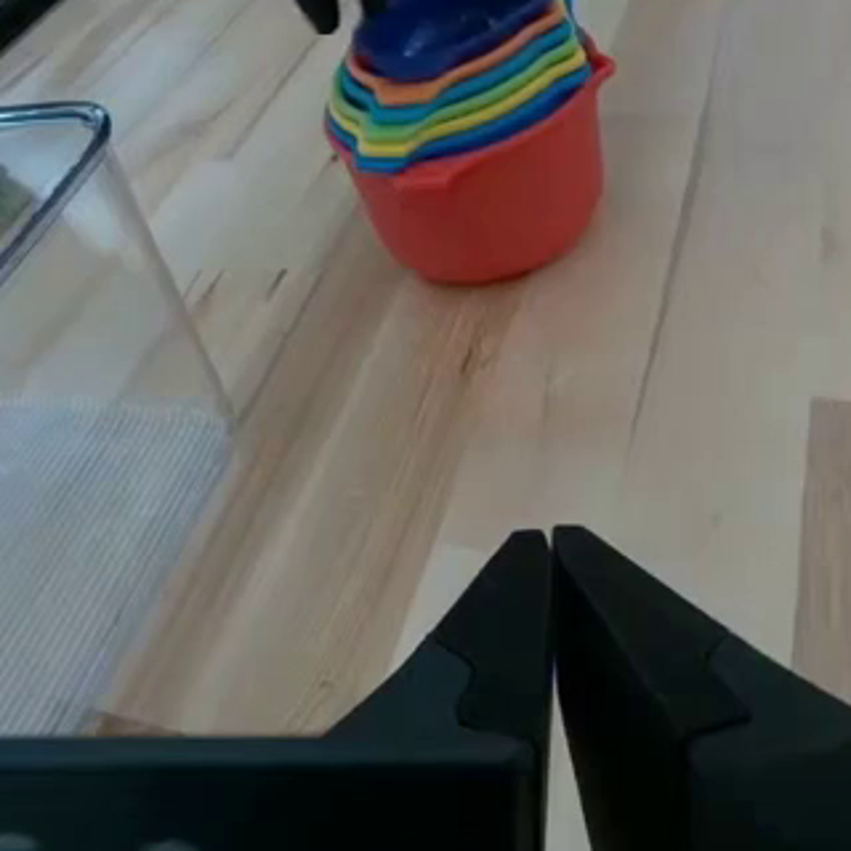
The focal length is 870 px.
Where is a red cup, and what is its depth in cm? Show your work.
Location: (485, 211)
Opposite edges: (372, 223), (599, 146)
Size in pixels = √((599 − 372)² + (223 − 146)²) = 240 px
True size ≈ 7.2 cm
Depth = focal length × true size ÷ size in pixels = 870 × 7.2 ÷ 240 = 26.1 cm
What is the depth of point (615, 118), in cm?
32.0
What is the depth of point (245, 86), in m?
0.414
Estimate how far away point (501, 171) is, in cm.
23.5
